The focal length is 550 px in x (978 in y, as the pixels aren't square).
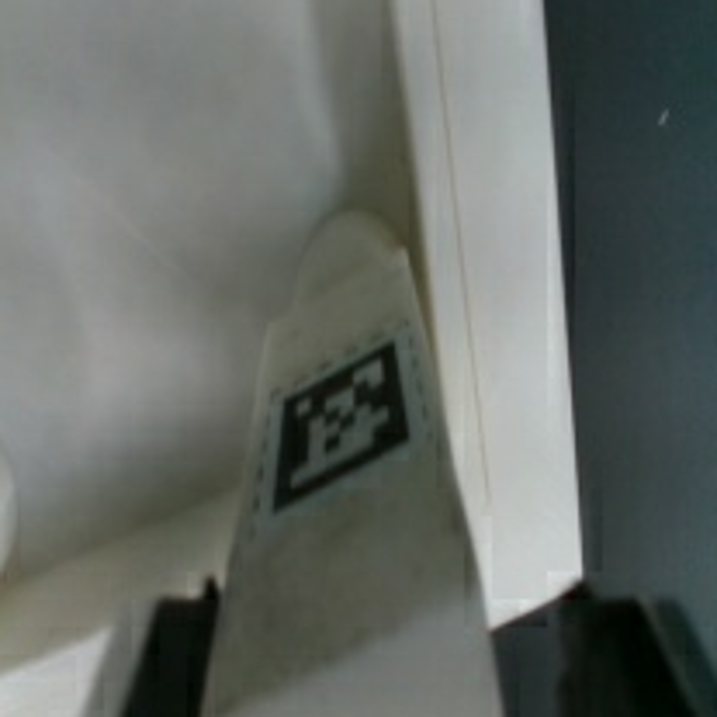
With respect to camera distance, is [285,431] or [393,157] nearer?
[285,431]

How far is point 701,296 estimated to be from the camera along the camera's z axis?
0.155 metres

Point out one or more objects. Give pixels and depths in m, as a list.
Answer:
- leg (355,483): 0.081 m

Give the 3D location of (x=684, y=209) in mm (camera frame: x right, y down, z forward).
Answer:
(89, -23, 149)

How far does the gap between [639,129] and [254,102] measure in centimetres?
10.0

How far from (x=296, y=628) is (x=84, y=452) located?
4.26 inches

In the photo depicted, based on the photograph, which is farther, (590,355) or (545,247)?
(590,355)

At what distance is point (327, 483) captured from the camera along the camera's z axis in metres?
0.083

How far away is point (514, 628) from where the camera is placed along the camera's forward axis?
17.5cm

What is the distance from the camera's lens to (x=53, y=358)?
0.484ft

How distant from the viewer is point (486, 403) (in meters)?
0.126

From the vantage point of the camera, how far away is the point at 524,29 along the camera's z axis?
109 millimetres

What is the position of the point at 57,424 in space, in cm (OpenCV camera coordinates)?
(-8.3, 1.0, 15.2)

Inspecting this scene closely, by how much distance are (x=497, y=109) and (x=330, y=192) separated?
0.046 meters

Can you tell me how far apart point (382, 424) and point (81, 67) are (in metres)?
0.096

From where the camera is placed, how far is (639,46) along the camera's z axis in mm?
139

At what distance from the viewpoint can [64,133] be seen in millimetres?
135
